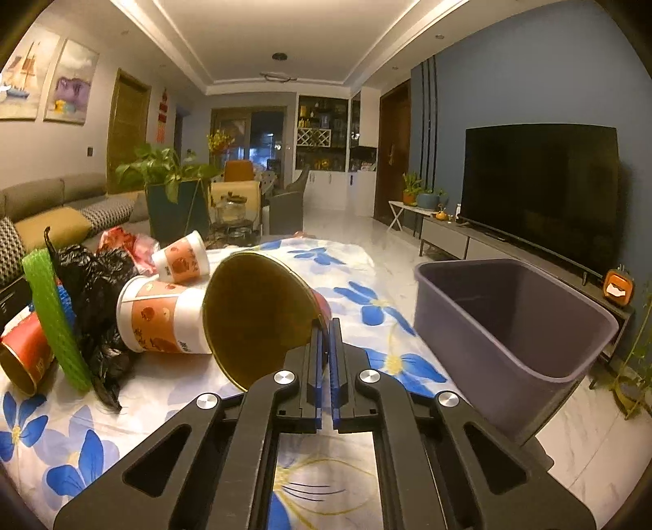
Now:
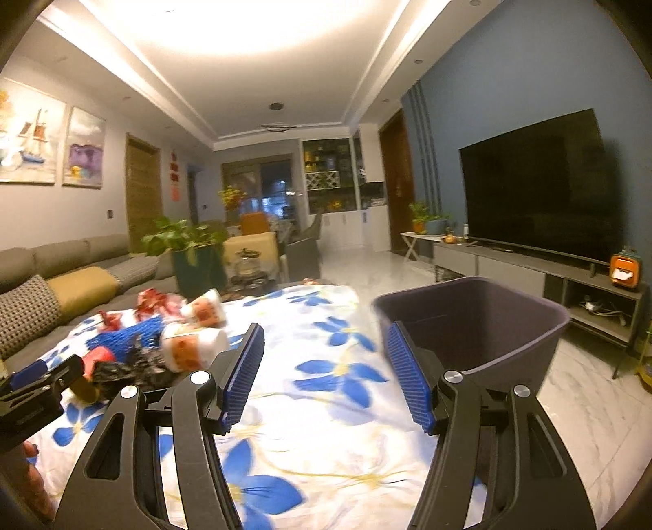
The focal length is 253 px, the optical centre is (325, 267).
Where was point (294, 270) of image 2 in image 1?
[275, 223]
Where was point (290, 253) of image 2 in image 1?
[273, 205]
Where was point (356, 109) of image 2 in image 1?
[362, 71]
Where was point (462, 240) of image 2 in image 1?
[453, 219]
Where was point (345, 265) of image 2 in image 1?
[326, 225]
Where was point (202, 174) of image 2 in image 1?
[191, 118]
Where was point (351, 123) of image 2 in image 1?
[354, 85]
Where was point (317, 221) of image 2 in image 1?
[303, 177]
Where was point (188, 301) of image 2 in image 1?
[162, 245]
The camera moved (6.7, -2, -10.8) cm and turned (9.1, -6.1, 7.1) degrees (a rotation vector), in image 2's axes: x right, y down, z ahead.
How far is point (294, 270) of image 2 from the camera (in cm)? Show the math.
In image 1: (275, 223)
Lens distortion: small
Without the rotation = (275, 223) rotated by (-9.1, 6.1, -7.1) degrees = (301, 269)
Disparity in x = 301 - 294 = 7 px, too small to triangulate
Estimated depth ≈ 223.2 cm
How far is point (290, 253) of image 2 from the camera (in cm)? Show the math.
In image 1: (273, 205)
Lens distortion: small
Without the rotation = (273, 205) rotated by (-9.1, 6.1, -7.1) degrees = (297, 252)
Disparity in x = 297 - 290 = 7 px, too small to triangulate
Estimated depth ≈ 220.2 cm
